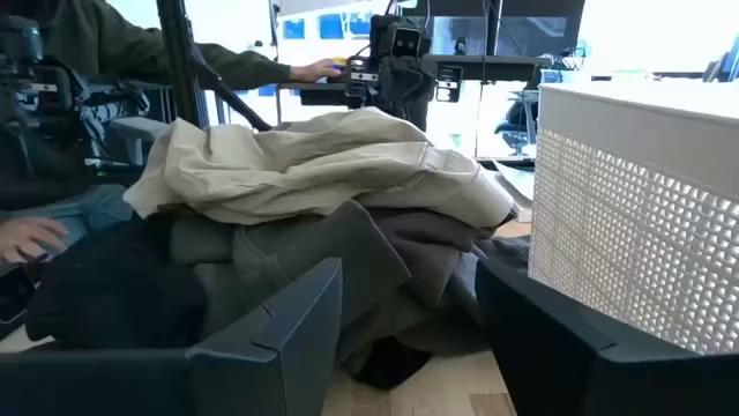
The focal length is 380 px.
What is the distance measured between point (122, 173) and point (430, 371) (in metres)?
0.782

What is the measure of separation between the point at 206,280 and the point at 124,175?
2.121 feet

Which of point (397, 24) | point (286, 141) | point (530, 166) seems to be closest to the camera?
point (286, 141)

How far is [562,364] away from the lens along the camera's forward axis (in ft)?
0.215

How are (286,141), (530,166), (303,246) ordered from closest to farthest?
(303,246) → (286,141) → (530,166)

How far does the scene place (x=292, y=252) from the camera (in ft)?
0.898

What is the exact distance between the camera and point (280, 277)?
0.882 feet

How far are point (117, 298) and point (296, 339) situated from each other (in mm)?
259

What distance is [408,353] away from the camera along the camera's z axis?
0.318 m

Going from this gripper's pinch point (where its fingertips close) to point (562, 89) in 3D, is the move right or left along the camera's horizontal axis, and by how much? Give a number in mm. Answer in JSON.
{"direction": "right", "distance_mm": 114}

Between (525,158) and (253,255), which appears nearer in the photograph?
(253,255)

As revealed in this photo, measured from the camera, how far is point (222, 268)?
30.4 cm

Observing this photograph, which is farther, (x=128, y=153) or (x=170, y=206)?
(x=128, y=153)

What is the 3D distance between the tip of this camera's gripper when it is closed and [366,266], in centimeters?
15.4

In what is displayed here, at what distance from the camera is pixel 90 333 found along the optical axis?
0.242m

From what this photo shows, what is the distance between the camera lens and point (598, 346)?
0.059m

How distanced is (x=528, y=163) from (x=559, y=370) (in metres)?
0.819

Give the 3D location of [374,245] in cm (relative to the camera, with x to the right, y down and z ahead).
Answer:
(0.1, 2.4, 25.6)

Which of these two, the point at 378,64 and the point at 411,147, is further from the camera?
the point at 378,64

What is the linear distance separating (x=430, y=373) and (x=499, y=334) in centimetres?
23.7

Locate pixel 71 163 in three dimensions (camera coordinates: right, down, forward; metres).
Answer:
(-0.602, -0.092, 0.735)

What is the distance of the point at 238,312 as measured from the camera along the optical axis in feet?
0.896

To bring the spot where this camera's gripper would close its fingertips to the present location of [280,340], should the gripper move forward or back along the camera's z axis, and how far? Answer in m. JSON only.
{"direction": "back", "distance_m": 0.048}

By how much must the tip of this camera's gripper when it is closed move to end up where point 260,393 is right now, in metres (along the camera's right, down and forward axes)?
(-0.026, 0.007, -0.058)

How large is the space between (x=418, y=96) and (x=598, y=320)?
0.520m

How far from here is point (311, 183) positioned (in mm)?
314

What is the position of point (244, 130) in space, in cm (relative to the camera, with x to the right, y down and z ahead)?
(-14.1, -8.7, 40.6)
